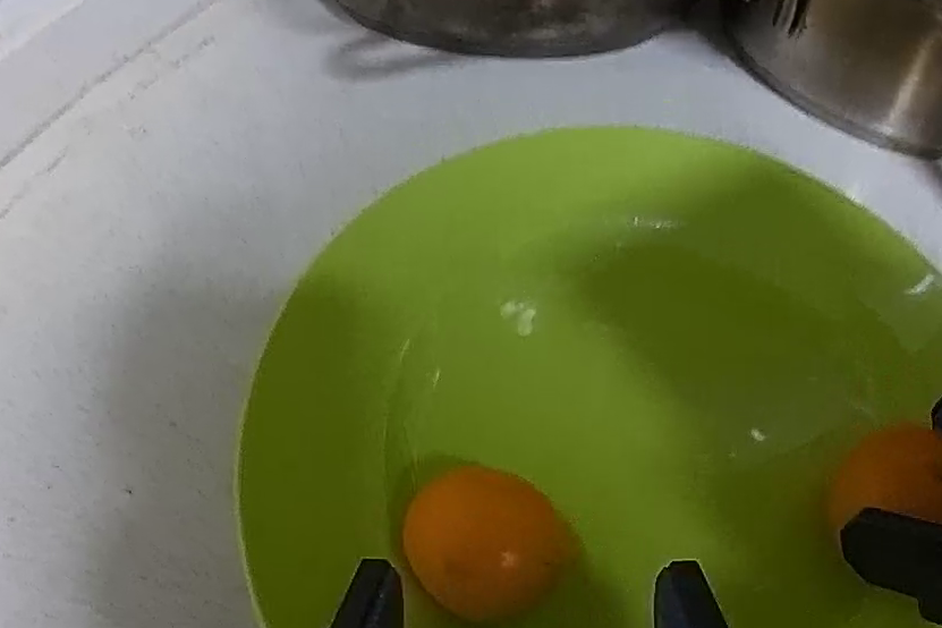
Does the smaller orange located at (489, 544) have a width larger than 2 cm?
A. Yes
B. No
A
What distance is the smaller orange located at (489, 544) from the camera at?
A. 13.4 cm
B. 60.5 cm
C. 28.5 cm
A
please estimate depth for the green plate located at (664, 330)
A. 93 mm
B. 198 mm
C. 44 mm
B
